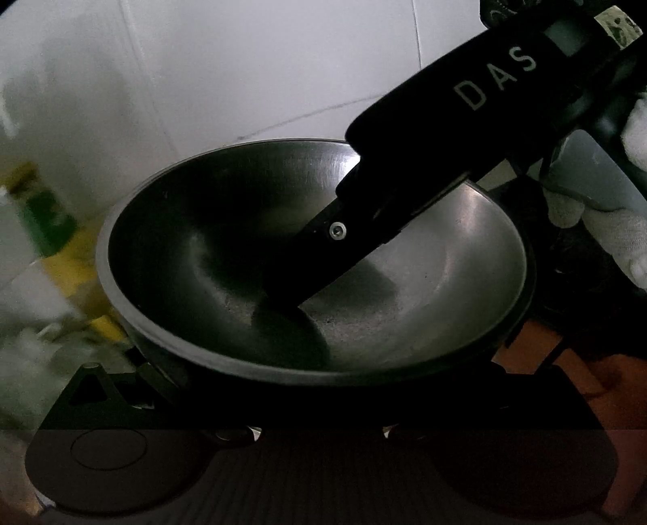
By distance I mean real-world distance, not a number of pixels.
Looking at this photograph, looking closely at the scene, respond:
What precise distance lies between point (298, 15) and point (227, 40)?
0.079 metres

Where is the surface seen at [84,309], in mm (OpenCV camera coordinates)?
(-227, 34, 220)

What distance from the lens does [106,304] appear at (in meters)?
0.238

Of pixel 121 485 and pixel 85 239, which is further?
pixel 85 239

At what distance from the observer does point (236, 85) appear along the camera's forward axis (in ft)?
0.819

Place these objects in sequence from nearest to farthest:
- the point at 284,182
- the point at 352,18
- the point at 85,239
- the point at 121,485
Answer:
the point at 121,485, the point at 284,182, the point at 85,239, the point at 352,18

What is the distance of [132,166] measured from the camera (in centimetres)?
24.7

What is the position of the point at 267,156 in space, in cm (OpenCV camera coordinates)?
(-2.8, -6.0, 14.5)

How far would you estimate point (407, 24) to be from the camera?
274 mm

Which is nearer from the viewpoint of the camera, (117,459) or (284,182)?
(117,459)

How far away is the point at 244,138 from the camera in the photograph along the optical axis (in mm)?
290

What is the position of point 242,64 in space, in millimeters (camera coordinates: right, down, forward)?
(-79, -206, 238)

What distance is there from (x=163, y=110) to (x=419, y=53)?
12.50 inches

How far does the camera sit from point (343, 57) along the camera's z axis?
27.6cm

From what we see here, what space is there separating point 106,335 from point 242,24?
0.338m

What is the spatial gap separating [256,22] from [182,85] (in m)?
0.095

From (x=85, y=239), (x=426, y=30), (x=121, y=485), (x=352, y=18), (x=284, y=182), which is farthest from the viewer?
(x=426, y=30)

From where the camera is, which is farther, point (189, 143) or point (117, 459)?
point (189, 143)

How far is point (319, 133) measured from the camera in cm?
32.5

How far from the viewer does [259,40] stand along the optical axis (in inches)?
8.99

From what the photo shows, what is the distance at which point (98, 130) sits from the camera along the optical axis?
205 millimetres

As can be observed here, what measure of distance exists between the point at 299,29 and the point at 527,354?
0.380 m

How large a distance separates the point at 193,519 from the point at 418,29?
458 mm
